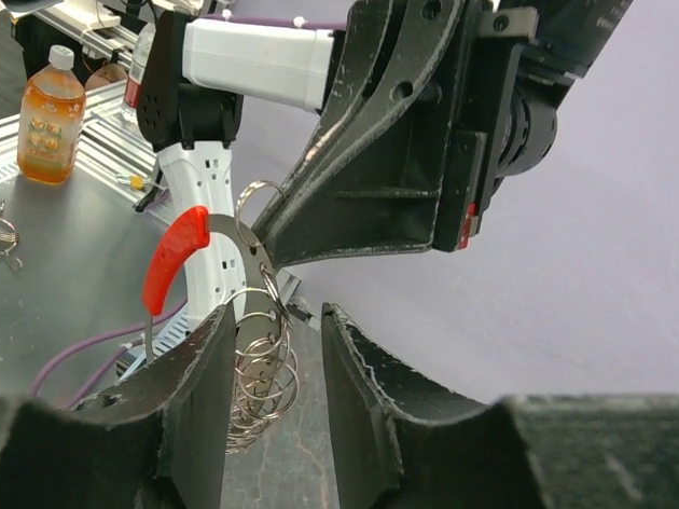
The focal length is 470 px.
In the real world, how long is the orange bottle at pixel (52, 112)? ~0.202 m.
What is the direct line distance between the orange bottle at pixel (52, 112) and the red-headed key at pixel (185, 237)? ~0.573 m.
